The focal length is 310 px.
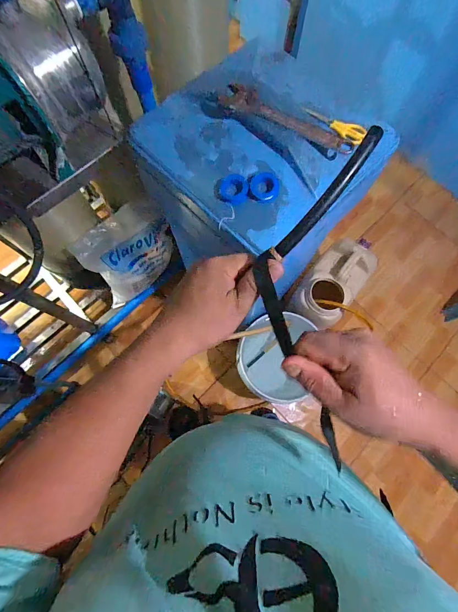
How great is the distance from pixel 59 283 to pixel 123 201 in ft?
1.574

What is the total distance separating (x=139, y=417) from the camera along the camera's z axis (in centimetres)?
27.8

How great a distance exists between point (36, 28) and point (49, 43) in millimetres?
20

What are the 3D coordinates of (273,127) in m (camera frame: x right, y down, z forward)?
(0.074, -0.297, 0.517)

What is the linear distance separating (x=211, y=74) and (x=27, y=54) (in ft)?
1.025

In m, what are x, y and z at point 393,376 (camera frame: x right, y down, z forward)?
(0.121, 0.052, 0.229)

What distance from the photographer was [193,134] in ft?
1.839

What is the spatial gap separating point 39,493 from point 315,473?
0.763ft

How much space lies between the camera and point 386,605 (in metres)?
0.166

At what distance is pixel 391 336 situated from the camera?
141.0cm

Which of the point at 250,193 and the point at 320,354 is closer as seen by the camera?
the point at 320,354

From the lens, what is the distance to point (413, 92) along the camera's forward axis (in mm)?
1376

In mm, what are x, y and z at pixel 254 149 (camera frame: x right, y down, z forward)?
(44, -270, 538)

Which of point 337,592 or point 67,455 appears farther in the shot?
point 67,455

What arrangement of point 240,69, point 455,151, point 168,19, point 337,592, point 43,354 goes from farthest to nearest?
point 455,151 → point 43,354 → point 168,19 → point 240,69 → point 337,592

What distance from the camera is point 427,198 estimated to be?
5.169 ft

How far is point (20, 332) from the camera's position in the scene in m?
1.154

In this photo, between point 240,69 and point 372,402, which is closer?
point 372,402

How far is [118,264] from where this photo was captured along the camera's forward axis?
38.11 inches

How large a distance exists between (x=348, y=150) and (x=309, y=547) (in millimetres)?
523

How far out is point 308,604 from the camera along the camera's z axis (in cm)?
17.4

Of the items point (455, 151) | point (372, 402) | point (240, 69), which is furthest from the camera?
point (455, 151)

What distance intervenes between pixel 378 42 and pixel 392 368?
1.670 meters
